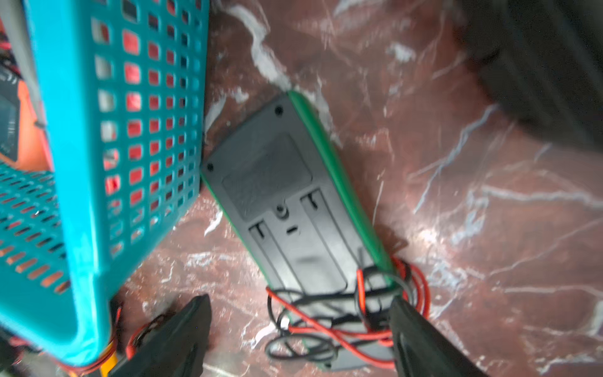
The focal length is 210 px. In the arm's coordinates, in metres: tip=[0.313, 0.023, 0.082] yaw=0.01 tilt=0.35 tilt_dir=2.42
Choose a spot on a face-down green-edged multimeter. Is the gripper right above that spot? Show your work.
Face-down green-edged multimeter: pixel (277, 195)
Going straight down, the gripper lands at: (314, 255)
Error right in the picture ≈ -0.025 m
Error up in the picture ≈ 0.035 m
Picture right, in the arm's axes = (cos(yaw), sin(yaw)) = (cos(0.01), sin(0.01)) = (1.000, 0.010)
Picture up, in the arm's axes = (-sin(yaw), cos(yaw)) = (-0.010, 1.000)
Move = error right × picture right + error up × picture up = -0.025 × (1.000, 0.010) + 0.035 × (-0.010, 1.000) = (-0.025, 0.035) m
New position = tip + move = (0.313, 0.023) + (-0.025, 0.035) = (0.288, 0.058) m
Distance to move = √((-0.025)² + 0.035²) = 0.043 m
Lined up (within 0.02 m)? 0.043 ≥ 0.02, so no
